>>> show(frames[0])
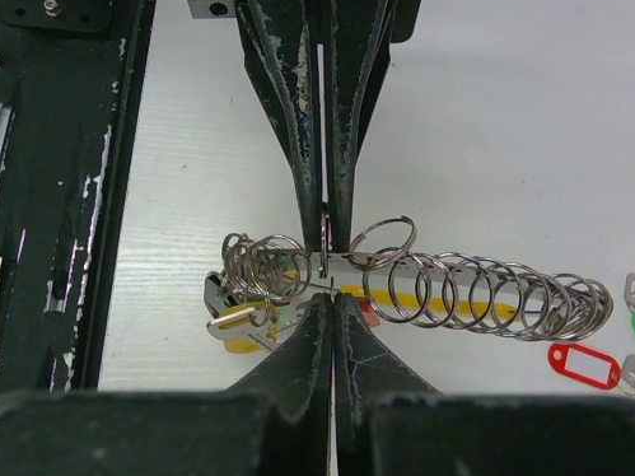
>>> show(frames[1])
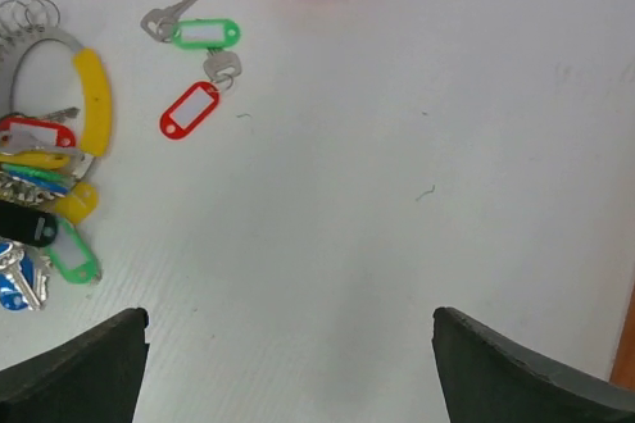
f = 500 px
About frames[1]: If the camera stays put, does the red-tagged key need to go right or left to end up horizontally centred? Right
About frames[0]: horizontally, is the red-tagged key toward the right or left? Right
